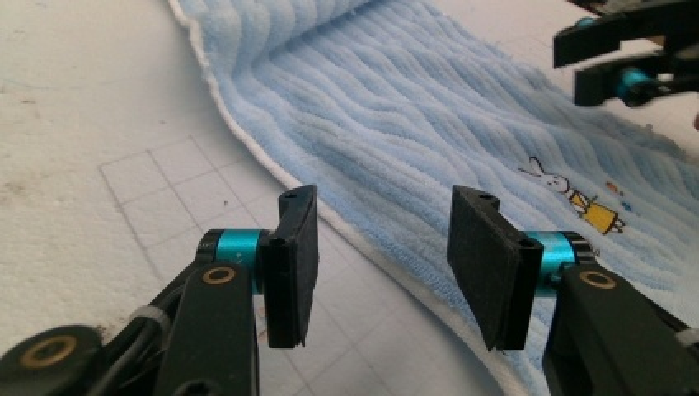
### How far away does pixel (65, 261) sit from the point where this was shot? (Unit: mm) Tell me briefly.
The depth is 120 millimetres.

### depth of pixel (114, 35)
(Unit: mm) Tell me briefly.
It's roughly 213 millimetres from the lens.

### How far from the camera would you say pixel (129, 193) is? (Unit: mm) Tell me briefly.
Approximately 143 millimetres.

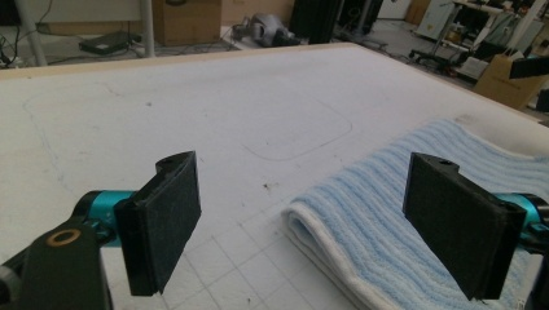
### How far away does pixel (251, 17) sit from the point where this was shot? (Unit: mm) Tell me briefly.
The depth is 2590 millimetres.

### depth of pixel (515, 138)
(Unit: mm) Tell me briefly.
It's roughly 389 millimetres from the lens.

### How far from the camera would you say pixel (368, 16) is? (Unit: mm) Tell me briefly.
Approximately 3483 millimetres.

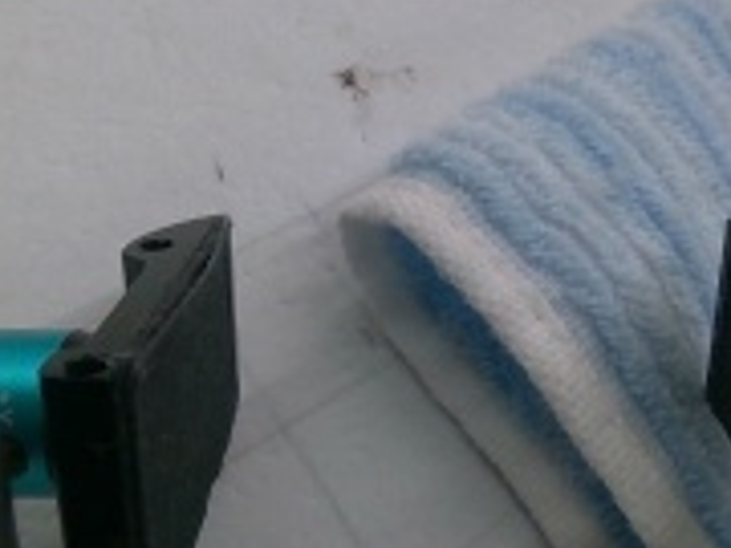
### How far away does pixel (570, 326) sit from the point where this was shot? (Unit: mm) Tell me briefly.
The depth is 109 millimetres.

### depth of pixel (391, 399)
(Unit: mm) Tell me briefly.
It's roughly 113 millimetres from the lens.

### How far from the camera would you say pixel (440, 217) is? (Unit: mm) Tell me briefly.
Approximately 98 millimetres.

